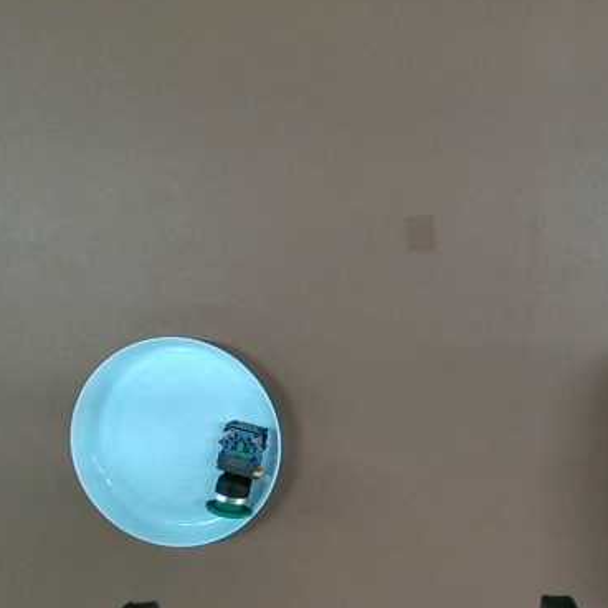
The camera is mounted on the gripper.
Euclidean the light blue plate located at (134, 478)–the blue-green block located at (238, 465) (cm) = 11.0
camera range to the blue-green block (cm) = 53.8
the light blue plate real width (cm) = 18.5
